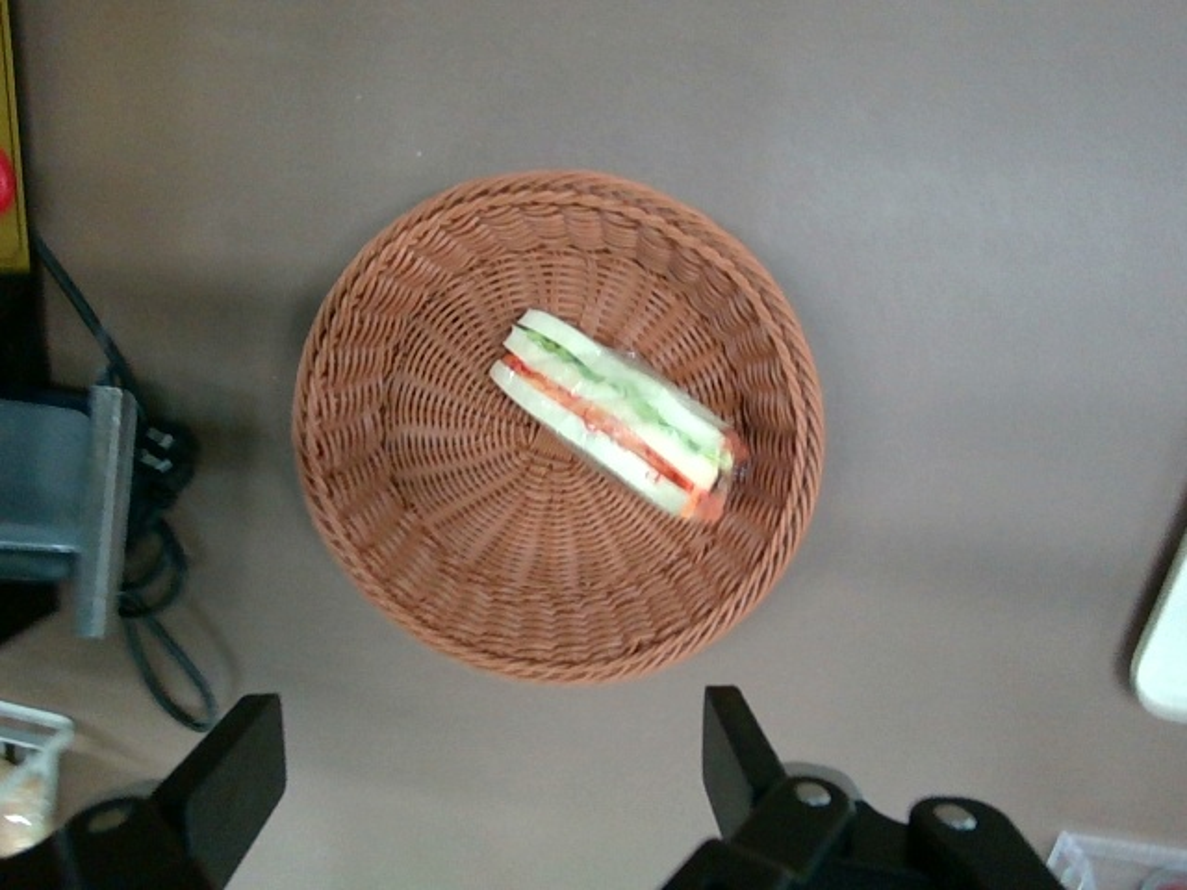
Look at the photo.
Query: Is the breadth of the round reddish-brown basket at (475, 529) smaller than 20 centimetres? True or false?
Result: False.
